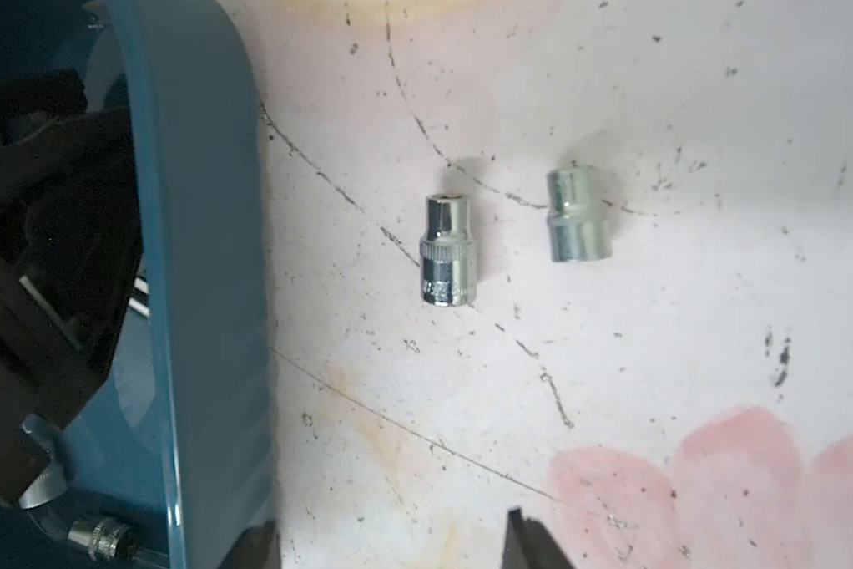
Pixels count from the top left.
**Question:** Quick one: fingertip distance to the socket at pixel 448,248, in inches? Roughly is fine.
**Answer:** 3 in, roughly.

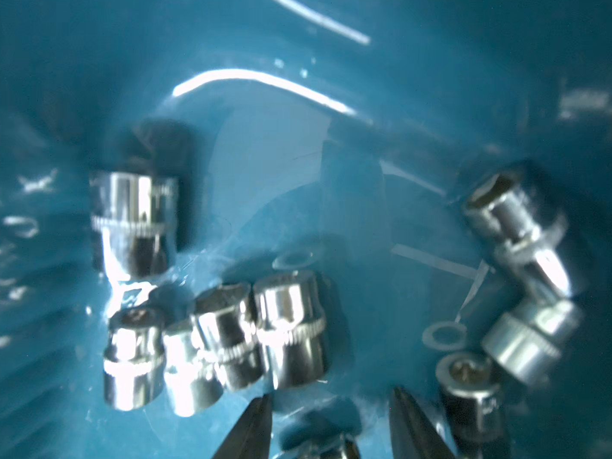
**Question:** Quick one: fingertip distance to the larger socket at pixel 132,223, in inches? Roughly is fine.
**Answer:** 3 in, roughly.

